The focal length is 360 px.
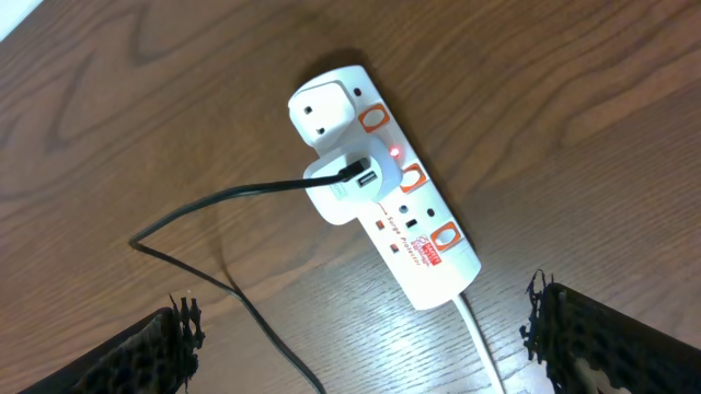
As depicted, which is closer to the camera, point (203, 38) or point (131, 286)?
point (203, 38)

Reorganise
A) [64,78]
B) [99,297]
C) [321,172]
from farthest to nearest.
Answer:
1. [99,297]
2. [64,78]
3. [321,172]

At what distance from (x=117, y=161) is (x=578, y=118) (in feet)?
1.35

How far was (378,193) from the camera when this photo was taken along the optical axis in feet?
0.82

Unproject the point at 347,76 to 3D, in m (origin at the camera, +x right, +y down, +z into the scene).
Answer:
(0.000, -0.090, 0.268)

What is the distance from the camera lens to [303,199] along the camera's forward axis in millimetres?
322

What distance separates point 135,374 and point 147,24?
336mm

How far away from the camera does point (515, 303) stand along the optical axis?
305mm

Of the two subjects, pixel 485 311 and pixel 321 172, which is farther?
pixel 485 311

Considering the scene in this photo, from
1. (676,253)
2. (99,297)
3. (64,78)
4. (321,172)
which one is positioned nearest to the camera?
(321,172)

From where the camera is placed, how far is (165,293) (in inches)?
14.51

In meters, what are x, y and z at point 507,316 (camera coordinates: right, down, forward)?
(0.140, 0.106, 0.309)

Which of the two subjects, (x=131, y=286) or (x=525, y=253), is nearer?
(x=525, y=253)

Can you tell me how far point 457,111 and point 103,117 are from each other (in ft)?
1.09

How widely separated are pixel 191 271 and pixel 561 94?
0.37m

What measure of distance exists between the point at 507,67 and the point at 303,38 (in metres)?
0.16

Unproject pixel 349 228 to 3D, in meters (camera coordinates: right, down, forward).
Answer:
(0.002, 0.029, 0.319)

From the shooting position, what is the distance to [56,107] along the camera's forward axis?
0.35 meters

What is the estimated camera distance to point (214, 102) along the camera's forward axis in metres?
0.32

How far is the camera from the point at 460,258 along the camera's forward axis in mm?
280

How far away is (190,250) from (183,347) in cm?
28.1

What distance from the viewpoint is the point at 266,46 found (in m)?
0.30

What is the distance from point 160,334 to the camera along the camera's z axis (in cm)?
8.6
